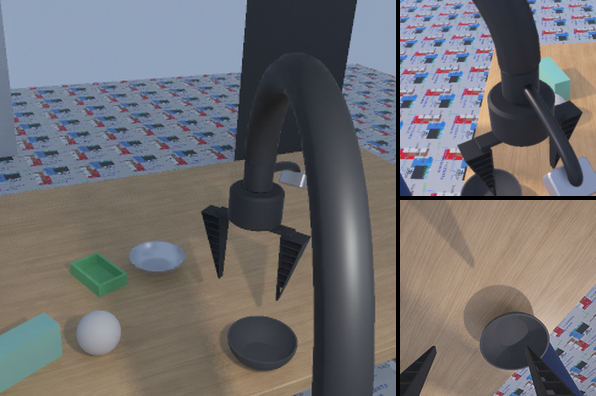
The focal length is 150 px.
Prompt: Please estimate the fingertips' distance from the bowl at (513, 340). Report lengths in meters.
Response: 0.113

